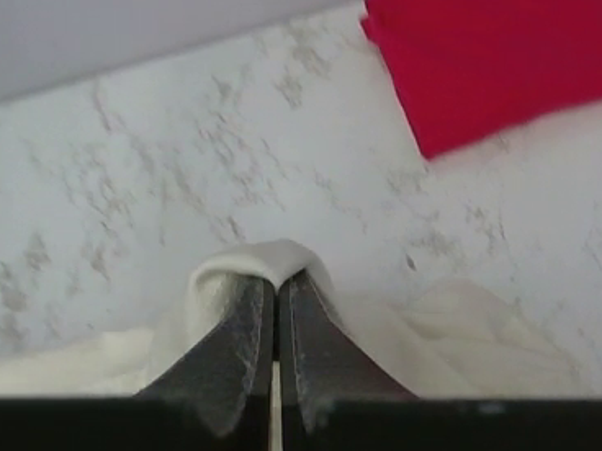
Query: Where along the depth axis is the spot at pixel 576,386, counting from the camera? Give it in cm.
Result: 46.9 cm
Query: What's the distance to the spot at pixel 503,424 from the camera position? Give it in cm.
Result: 3.4 cm
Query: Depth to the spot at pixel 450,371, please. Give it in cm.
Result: 48.9 cm
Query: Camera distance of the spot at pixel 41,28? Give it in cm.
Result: 72.7 cm
